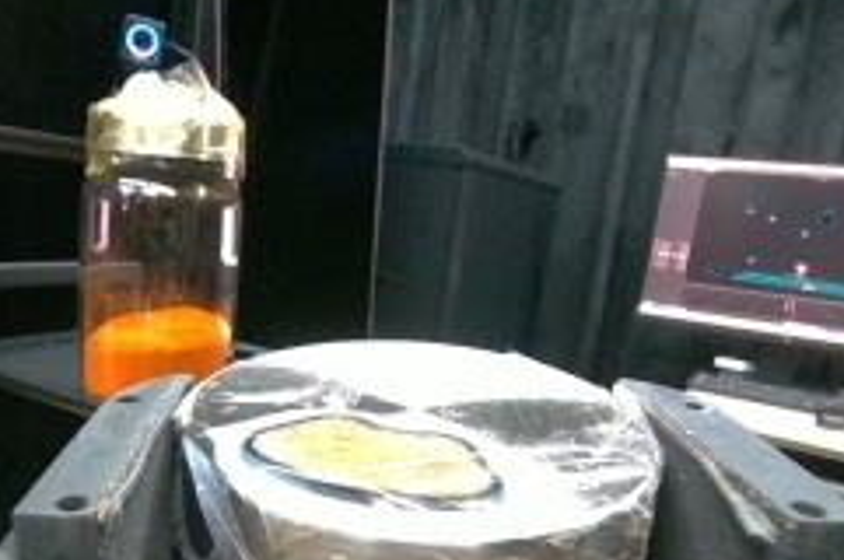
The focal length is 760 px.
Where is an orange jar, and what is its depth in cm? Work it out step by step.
Location: (159, 236)
Edge pixels: (82, 230), (239, 230)
Apparent size = 239 − 82 = 157 px
True size ≈ 5.5 cm
Distance = focal length × true size ÷ apparent size = 760 × 5.5 ÷ 157 = 26.6 cm
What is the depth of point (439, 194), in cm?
173.6
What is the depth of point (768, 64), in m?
2.002
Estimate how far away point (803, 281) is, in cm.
181.1
